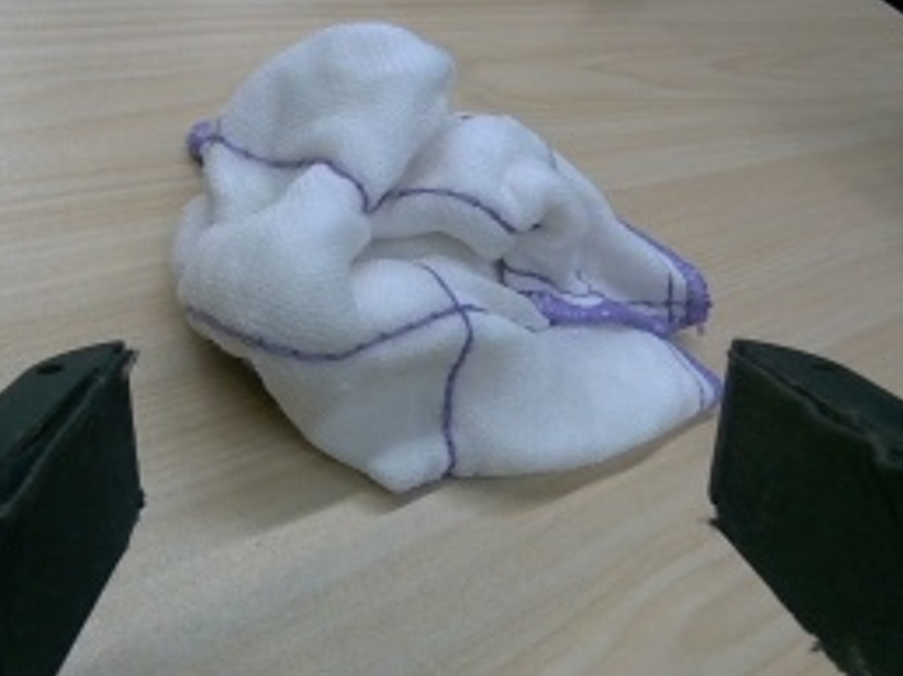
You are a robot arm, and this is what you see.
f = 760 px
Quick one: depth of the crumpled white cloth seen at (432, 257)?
16.4 cm

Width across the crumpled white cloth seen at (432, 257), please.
12.4 cm

